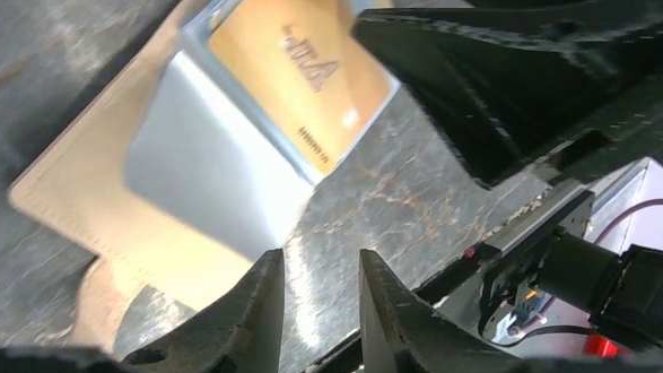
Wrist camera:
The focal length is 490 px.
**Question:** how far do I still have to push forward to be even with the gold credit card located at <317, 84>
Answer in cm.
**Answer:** 8 centimeters

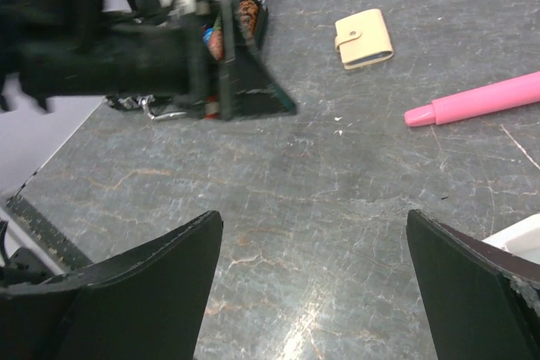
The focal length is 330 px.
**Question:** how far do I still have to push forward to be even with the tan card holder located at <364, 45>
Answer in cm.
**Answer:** 40 centimeters

